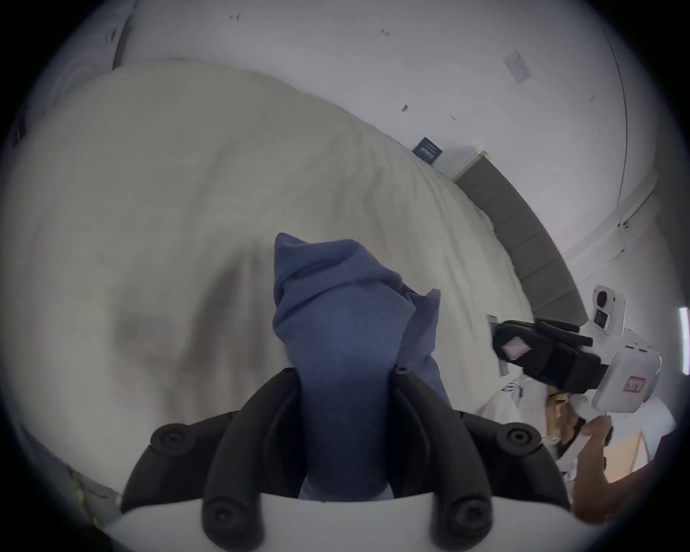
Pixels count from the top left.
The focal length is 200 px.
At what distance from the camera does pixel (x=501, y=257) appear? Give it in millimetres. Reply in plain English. Pixel (x=501, y=257) lies at roughly 765 millimetres from the camera.
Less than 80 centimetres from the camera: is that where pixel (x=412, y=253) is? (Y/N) Y
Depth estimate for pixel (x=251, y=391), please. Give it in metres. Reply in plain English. Along the camera's viewing axis, pixel (x=251, y=391) is 0.131 metres out.
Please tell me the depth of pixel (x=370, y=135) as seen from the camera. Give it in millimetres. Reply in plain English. The estimated depth of pixel (x=370, y=135) from the camera is 630 millimetres.
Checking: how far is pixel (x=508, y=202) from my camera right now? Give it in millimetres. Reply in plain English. Pixel (x=508, y=202) is at a depth of 832 millimetres.
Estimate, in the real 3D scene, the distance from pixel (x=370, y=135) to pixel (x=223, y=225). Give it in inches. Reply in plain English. The direct distance between pixel (x=370, y=135) and pixel (x=223, y=225) works out to 26.9 inches.
